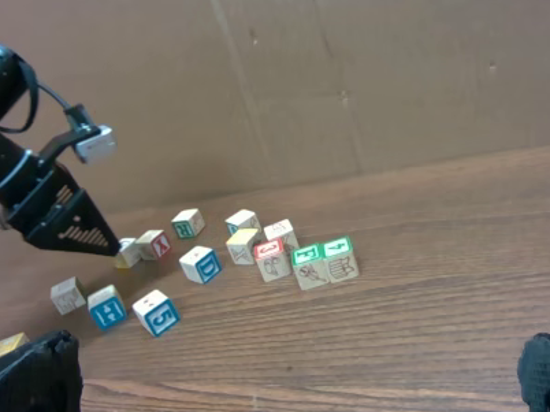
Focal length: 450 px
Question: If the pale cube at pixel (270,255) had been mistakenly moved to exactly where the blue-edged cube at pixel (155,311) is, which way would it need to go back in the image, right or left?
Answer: Right.

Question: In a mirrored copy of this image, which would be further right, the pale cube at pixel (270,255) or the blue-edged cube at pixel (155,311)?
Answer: The blue-edged cube.

